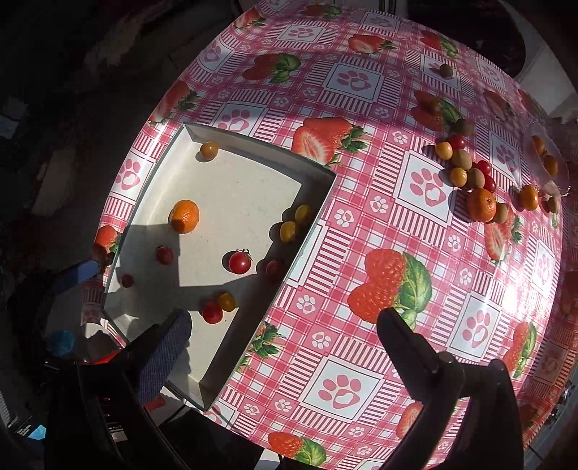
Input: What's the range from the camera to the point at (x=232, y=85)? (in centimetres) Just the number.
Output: 27.2
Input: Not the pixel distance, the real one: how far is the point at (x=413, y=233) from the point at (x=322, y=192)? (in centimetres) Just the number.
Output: 10.7
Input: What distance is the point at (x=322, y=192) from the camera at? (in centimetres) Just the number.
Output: 22.4
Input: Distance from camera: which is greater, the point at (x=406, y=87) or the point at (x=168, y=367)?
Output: point at (x=406, y=87)
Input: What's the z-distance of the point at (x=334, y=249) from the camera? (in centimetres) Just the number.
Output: 21.9
